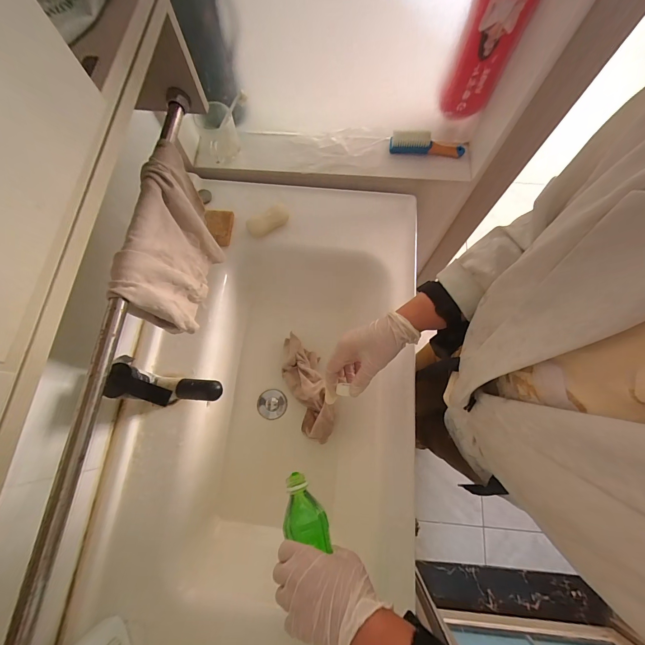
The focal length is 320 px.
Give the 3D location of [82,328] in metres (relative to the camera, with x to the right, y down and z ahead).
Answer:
(-0.336, 0.008, 0.442)

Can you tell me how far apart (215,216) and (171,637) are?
696 mm

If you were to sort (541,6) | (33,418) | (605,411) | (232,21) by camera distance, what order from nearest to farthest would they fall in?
1. (605,411)
2. (33,418)
3. (541,6)
4. (232,21)

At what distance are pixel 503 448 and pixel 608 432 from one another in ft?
0.344

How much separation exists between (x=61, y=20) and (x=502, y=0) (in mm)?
563

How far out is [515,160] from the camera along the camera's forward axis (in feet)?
1.966

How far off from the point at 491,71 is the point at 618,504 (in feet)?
2.223

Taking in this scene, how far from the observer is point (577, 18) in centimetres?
38.8

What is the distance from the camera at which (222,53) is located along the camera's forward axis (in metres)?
0.569

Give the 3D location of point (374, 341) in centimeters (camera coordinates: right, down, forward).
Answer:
(6.6, 2.4, 40.2)

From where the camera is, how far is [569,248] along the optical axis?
22.0cm

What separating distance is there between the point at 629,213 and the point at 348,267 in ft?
1.646

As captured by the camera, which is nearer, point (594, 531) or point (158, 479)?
point (594, 531)

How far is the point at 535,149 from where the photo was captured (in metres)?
0.569

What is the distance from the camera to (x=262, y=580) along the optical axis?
49.8cm

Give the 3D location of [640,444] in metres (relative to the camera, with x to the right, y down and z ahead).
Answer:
(0.182, 0.070, 0.180)

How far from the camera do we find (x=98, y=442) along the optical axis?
0.495 metres

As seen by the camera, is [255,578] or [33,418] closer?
[33,418]

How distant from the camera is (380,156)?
0.683 m

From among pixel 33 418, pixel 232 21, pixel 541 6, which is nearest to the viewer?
pixel 33 418

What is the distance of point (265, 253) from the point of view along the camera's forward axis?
657mm

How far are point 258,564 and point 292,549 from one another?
191mm

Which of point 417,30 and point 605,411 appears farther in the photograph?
point 417,30
